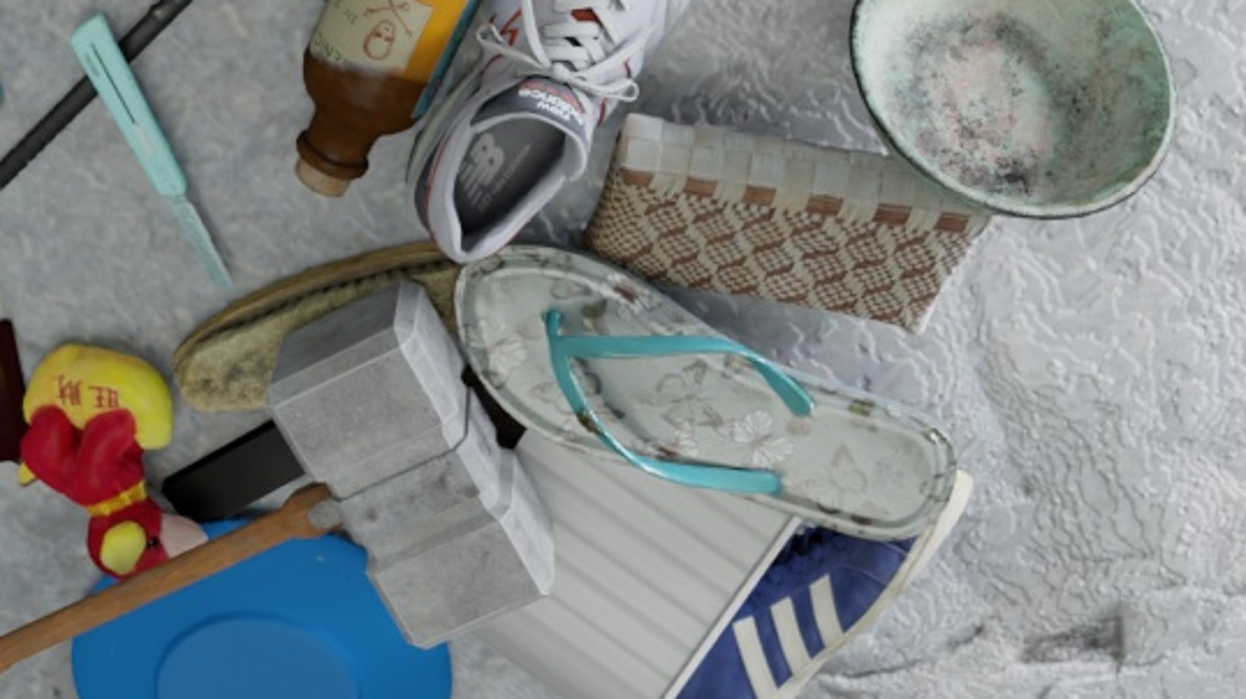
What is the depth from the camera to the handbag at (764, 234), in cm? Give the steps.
Edges: (603, 182), (969, 250)
Real span across the view ≈ 18.4 cm
Span in the image = √((969 − 603)² + (250 − 182)²) = 372 px
Focal length ≈ 2130 px
Depth = focal length × real span ÷ span in the image = 2130 × 18.4 ÷ 372 = 105.4 cm
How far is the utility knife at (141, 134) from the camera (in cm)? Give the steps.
Edges: (82, 21), (216, 283)
Real span across the view ≈ 15.1 cm
Span in the image = √((216 − 82)² + (283 − 21)²) = 294 px
Depth = focal length × real span ÷ span in the image = 2130 × 15.1 ÷ 294 = 109.4 cm
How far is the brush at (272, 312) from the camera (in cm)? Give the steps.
Edges: (176, 385), (460, 270)
Real span across the view ≈ 16.2 cm
Span in the image = √((460 − 176)² + (385 − 270)²) = 306 px
Depth = focal length × real span ÷ span in the image = 2130 × 16.2 ÷ 306 = 112.8 cm
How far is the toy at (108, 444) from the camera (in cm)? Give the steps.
Edges: (111, 348), (111, 576)
Real span across the view ≈ 12.5 cm
Span in the image = 576 − 348 = 228 px
Depth = focal length × real span ÷ span in the image = 2130 × 12.5 ÷ 228 = 116.8 cm
